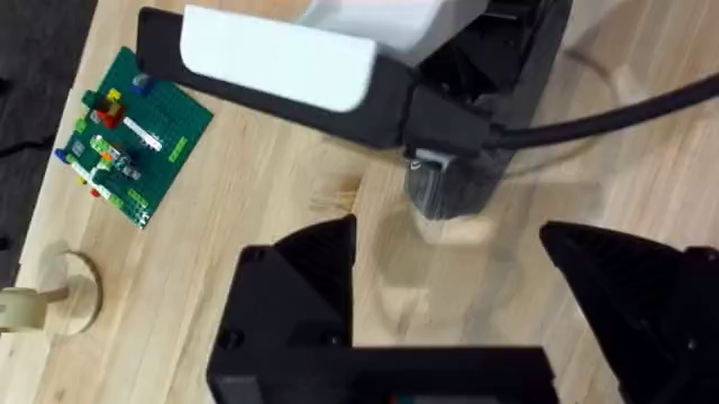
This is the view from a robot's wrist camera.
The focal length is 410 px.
Give me the range from the camera to the spot at pixel <634, 153>.
The camera's distance to the spot at pixel <634, 153> comes out to 13.7 inches.
what depth is the spot at pixel <502, 247> at
The camera's distance to the spot at pixel <502, 247> comes out to 14.7 inches.
Give the depth of the spot at pixel <206, 207> relative to the camera.
The spot at pixel <206, 207> has a depth from the camera of 18.2 inches.
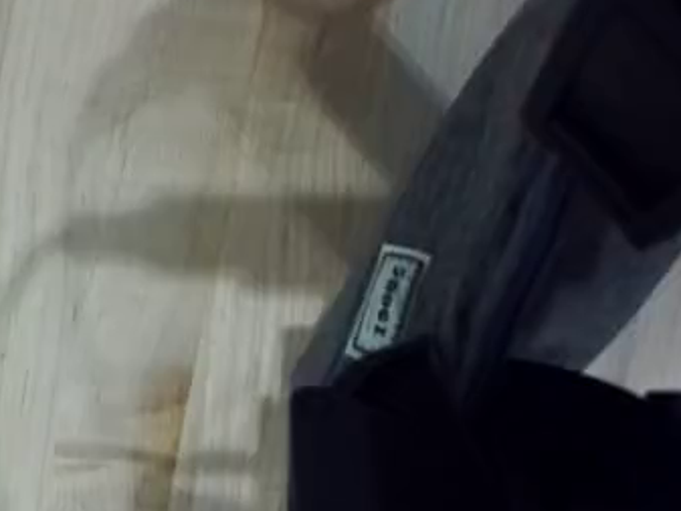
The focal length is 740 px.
Give me the range from the camera to the spot at pixel <283, 27>.
The camera's distance to the spot at pixel <283, 27> comes out to 10.8 inches.
what depth is the spot at pixel <326, 87> at
The camera's distance to the spot at pixel <326, 87> comes out to 10.8 inches.
Give the depth of the spot at pixel <61, 392> relative to the camera.
The spot at pixel <61, 392> has a depth from the camera of 10.4 inches.
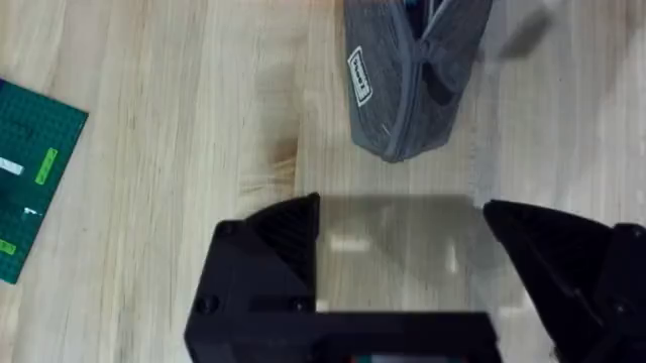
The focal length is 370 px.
Give me the range from the camera to the spot at pixel <307, 94>.
The camera's distance to the spot at pixel <307, 94> comes out to 12.1 inches.
what depth is the spot at pixel <223, 149> at
The camera's distance to the spot at pixel <223, 149> comes out to 12.2 inches.
Give the depth of the spot at pixel <360, 133> relative to the camera.
The spot at pixel <360, 133> has a depth from the camera of 10.9 inches.
